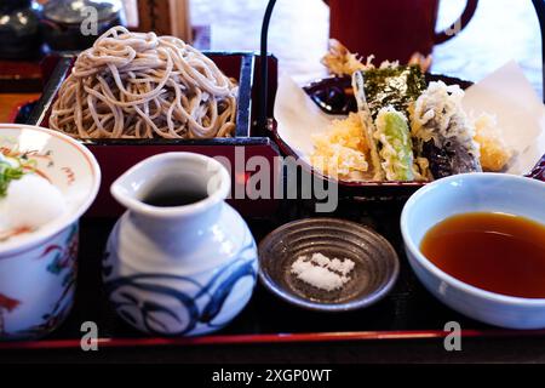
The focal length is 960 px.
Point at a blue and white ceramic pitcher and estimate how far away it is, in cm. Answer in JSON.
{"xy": [178, 247], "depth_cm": 53.7}
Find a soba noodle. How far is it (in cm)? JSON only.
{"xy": [144, 90], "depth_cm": 69.0}
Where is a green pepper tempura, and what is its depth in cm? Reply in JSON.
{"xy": [395, 144], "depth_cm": 68.8}
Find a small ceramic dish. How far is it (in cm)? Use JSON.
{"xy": [332, 246], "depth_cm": 62.5}
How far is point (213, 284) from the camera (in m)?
0.54
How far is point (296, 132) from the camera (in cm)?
75.7
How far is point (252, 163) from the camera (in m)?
0.64
